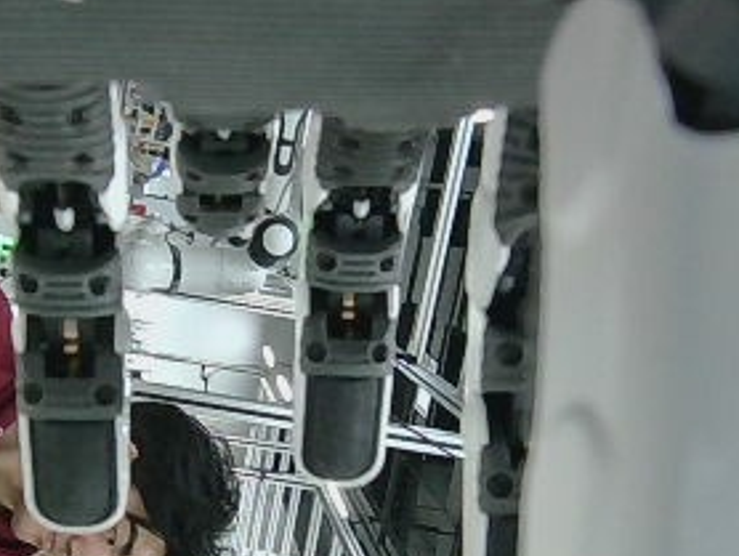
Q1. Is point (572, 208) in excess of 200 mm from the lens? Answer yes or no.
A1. no

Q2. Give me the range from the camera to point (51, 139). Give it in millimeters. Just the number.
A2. 161

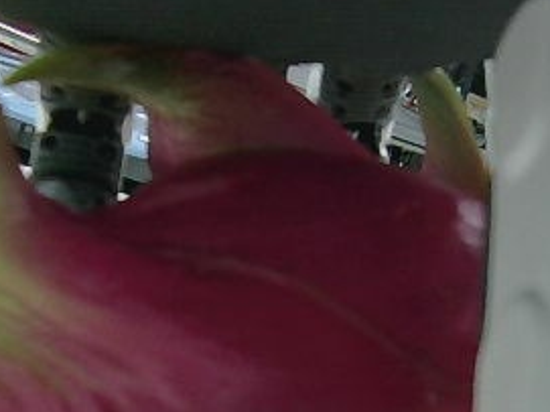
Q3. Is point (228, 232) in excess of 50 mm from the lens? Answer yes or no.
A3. yes

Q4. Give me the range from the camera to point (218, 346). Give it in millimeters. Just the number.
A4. 107

